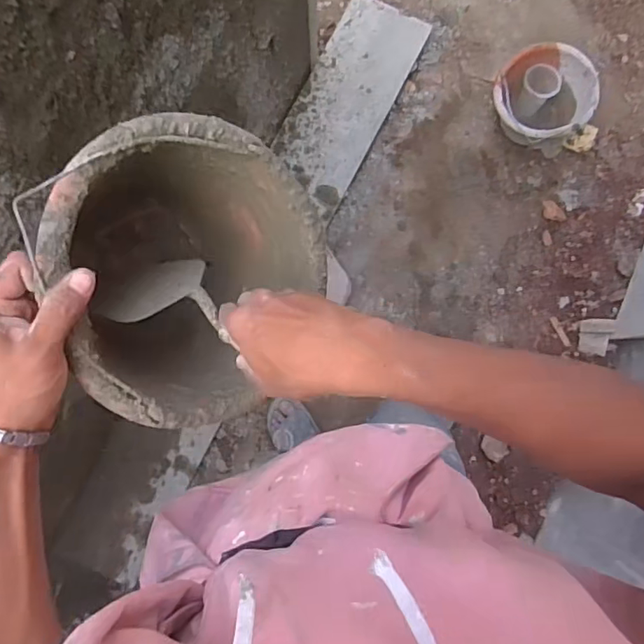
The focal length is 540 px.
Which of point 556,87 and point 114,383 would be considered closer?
point 114,383

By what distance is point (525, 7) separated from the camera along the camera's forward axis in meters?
1.643

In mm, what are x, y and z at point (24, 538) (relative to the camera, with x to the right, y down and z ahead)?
(-204, 148, 367)

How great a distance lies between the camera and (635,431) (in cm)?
31.5

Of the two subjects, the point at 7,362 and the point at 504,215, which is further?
the point at 504,215

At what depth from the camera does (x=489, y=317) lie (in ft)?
4.850

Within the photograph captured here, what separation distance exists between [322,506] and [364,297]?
1116mm

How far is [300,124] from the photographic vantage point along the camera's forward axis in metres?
1.547

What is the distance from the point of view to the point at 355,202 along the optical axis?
154.5cm

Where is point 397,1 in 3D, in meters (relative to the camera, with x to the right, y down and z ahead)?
(0.242, -1.030, 1.723)

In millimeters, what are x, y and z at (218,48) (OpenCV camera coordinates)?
(-182, -483, 946)

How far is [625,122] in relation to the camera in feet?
5.316

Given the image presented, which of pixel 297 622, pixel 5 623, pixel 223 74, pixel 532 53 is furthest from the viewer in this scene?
pixel 532 53

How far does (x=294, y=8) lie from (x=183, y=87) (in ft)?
1.806

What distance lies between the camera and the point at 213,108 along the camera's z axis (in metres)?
1.044

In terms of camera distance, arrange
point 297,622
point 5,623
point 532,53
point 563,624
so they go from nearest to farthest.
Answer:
point 563,624, point 297,622, point 5,623, point 532,53

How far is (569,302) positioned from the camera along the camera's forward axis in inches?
58.43

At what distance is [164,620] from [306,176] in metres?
1.343

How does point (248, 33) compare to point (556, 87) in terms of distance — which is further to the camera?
point (556, 87)

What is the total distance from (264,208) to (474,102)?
1.303 meters

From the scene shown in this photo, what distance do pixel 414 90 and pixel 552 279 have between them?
682 millimetres

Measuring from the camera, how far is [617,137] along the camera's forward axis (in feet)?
5.310

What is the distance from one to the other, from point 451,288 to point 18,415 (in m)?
1.298
